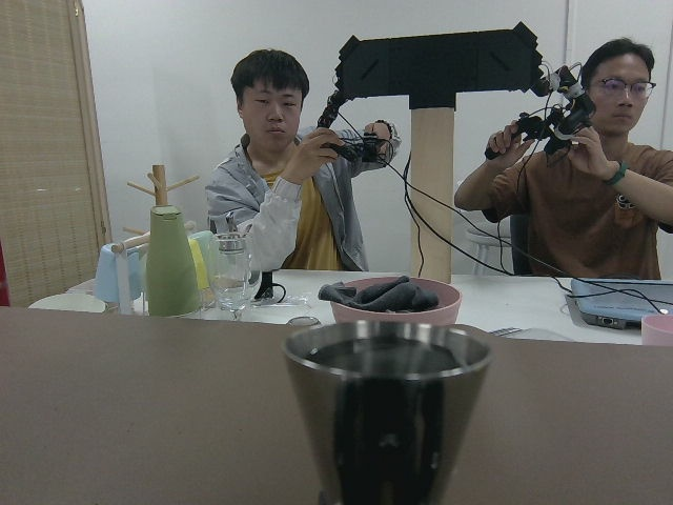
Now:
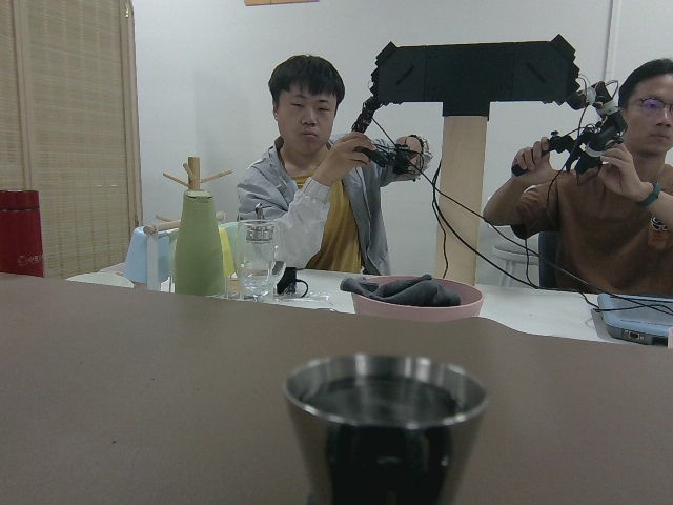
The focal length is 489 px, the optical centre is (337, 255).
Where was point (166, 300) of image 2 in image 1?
[141, 325]
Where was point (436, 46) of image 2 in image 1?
[400, 39]
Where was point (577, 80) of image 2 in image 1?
[541, 67]
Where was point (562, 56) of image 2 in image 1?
[524, 44]
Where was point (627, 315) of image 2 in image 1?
[600, 300]
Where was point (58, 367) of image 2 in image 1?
[31, 417]
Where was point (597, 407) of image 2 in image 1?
[582, 418]
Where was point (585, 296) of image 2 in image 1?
[558, 280]
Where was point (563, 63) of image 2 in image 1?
[526, 51]
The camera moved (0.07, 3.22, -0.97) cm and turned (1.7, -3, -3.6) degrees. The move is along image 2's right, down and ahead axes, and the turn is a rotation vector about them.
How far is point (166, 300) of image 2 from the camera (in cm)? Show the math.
In image 1: (141, 325)
Lens distortion: small
Corrected for the turn = (141, 325) rotated by (-1.7, 3, 3.6) degrees = (165, 327)
Disparity in y = 327 − 300 = 27 px
Pixels from centre = 327 − 255 = 72 px
Depth = (focal length × move down − pixels from centre × move ahead) ÷ disparity = (489 × 3.22 − 72 × (-0.97)) ÷ 27 = (1574.58 − (-69.84)) ÷ 27 = 1644.42 ÷ 27 = 60.9 cm
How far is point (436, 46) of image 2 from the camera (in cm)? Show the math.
In image 1: (400, 39)
Lens distortion: small
Corrected for the turn = (400, 39) rotated by (-1.7, 3, 3.6) degrees = (438, 59)
Disparity in y = 59 − 46 = 13 px
Pixels from centre = 59 − 255 = -196 px
Depth = (focal length × move down − pixels from centre × move ahead) ÷ disparity = (489 × 3.22 − (-196) × (-0.97)) ÷ 13 = (1574.58 − 190.12) ÷ 13 = 1384.46 ÷ 13 = 106.5 cm
